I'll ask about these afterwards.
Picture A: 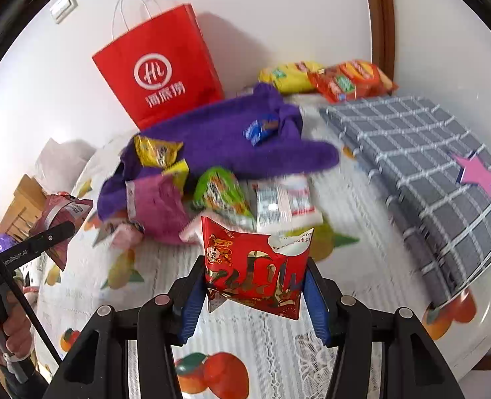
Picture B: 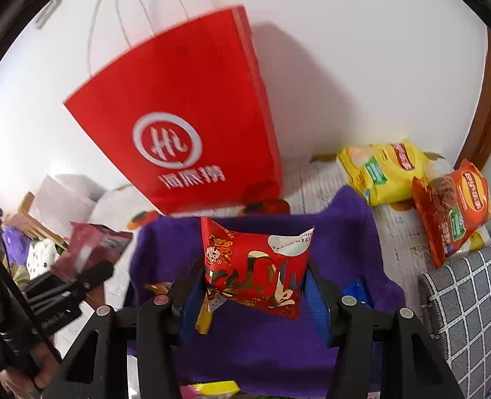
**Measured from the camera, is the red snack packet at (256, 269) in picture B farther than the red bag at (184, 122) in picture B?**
nope

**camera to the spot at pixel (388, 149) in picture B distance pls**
0.255 m

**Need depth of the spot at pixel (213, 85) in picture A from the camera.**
0.401 m

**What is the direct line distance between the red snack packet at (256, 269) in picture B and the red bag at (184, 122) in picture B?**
0.168 m

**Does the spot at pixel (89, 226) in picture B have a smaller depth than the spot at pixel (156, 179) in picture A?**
yep

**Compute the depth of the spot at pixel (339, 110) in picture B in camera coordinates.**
0.289 m

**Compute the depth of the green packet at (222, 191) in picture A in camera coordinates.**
0.214 m

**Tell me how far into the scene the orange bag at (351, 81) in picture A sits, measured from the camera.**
0.318 m

